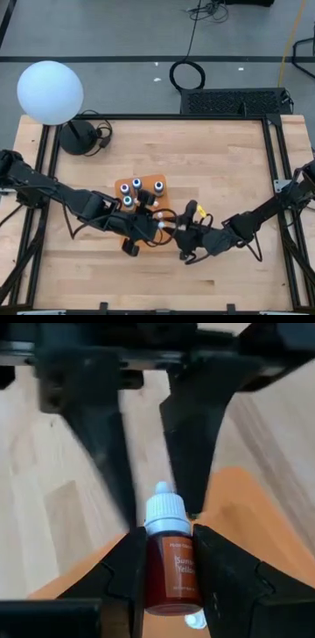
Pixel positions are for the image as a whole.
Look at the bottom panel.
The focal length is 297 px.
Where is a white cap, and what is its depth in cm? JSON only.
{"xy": [163, 508], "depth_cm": 10.1}
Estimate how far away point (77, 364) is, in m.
0.111
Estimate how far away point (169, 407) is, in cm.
15.2
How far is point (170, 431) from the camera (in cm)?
14.9
